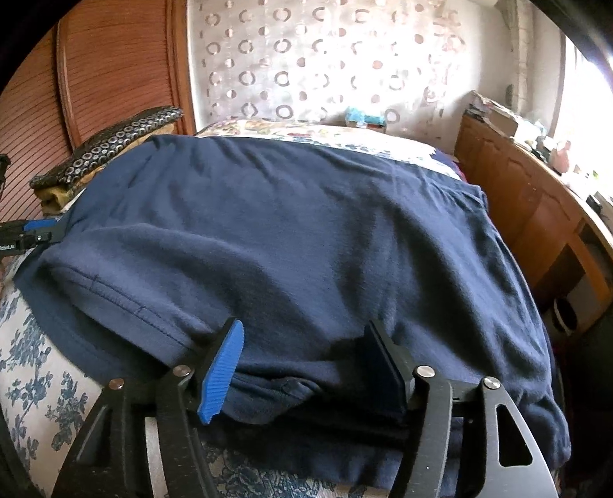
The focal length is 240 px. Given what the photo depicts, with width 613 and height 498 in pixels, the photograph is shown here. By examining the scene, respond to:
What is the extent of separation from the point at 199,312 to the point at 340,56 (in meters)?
2.04

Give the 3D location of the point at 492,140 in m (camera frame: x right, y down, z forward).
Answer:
(1.256, -0.765, 1.191)

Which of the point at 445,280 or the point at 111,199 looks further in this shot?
the point at 111,199

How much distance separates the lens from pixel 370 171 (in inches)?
8.78

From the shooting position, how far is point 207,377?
6.7 cm

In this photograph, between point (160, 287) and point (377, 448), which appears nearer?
point (377, 448)

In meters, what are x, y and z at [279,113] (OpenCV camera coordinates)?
(-0.219, -1.147, 1.842)

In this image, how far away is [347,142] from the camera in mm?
1128

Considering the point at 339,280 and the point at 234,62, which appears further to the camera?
the point at 234,62

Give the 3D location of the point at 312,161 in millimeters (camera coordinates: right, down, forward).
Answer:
(6, -92, 247)

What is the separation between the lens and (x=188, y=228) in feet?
0.62

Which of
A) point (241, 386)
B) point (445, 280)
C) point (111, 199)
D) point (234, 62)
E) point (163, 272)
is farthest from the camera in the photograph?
point (234, 62)

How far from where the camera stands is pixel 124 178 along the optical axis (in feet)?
0.79

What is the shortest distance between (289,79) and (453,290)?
2063 millimetres

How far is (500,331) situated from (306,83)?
2.07 m

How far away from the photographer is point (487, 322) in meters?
0.11

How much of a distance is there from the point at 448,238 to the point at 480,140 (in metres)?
1.85

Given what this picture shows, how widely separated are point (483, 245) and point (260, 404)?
7.79 inches

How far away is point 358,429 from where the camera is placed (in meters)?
0.10

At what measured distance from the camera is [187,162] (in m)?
0.26

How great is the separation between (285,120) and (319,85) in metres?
0.42

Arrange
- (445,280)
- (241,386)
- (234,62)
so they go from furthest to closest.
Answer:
(234,62) → (445,280) → (241,386)

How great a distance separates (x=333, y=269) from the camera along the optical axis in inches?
6.07
